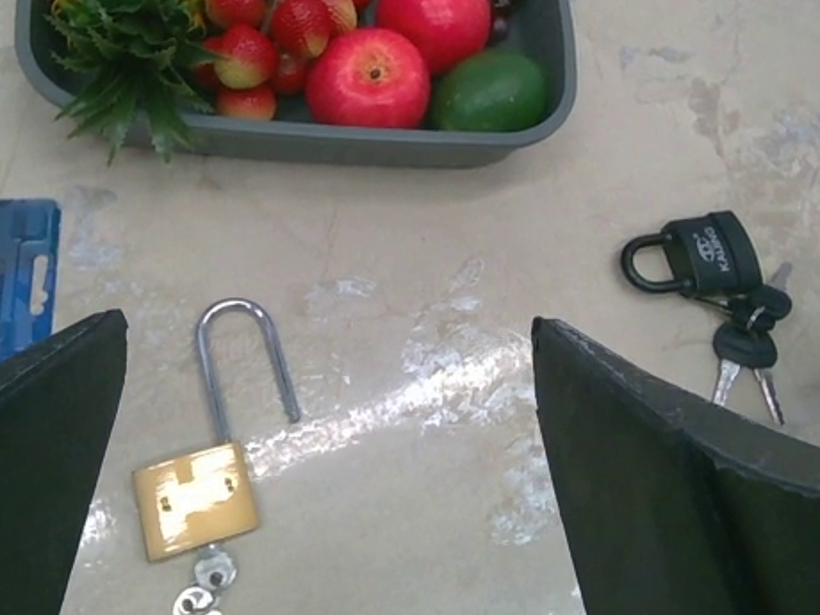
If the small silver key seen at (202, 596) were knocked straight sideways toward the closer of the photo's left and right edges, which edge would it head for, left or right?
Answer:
left
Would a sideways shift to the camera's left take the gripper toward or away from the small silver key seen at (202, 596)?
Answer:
toward
